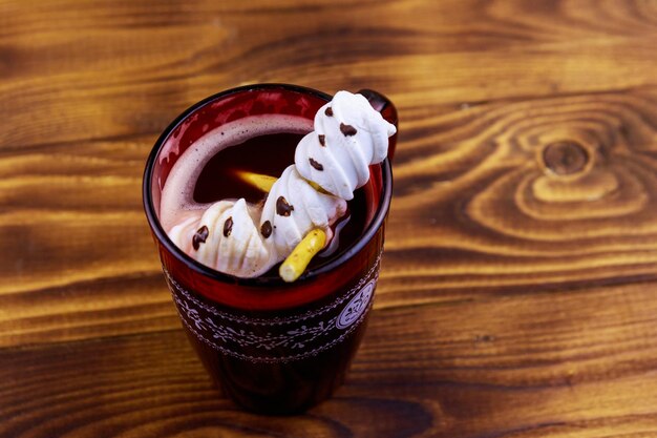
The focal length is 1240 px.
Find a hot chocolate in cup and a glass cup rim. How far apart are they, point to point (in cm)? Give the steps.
Hot chocolate in cup: pixel (266, 308), depth ≈ 42.1 cm
Glass cup rim: pixel (255, 280), depth ≈ 40.7 cm
Difference in the image plane ≈ 1.0 cm
Depth difference = 42.1 - 40.7 = 1.4 cm
Straight-line distance = √(difference in the image plane² + depth difference²) = √(1.0² + 1.4²) = 1.7 cm
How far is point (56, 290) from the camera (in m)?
0.54
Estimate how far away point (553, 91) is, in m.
0.61
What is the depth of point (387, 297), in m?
0.54
